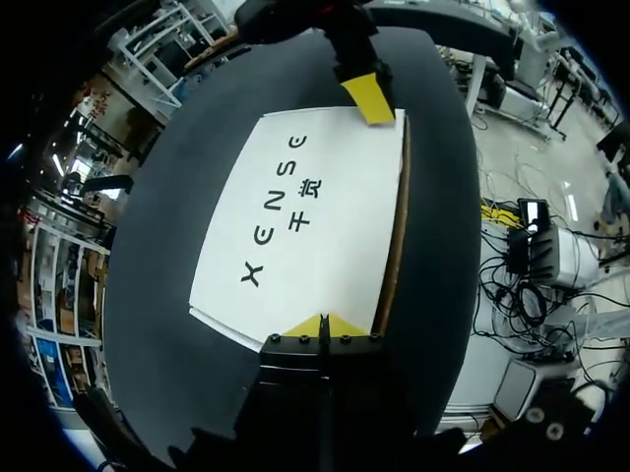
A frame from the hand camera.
measured depth of the point at column 455, row 251 (mm): 138
depth offset the point at column 277, row 74 relative to the point at column 352, row 290 (mm): 175
the point at column 331, row 342 depth (mm): 83
